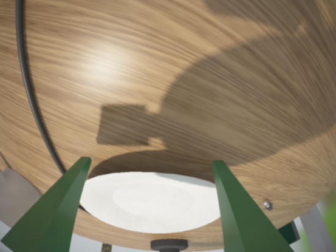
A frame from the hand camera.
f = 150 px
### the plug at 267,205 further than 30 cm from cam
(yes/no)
No.

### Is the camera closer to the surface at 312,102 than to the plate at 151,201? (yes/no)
Yes.

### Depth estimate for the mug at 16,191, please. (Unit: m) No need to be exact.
0.12 m.

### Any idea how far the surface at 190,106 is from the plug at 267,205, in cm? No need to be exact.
21 cm.

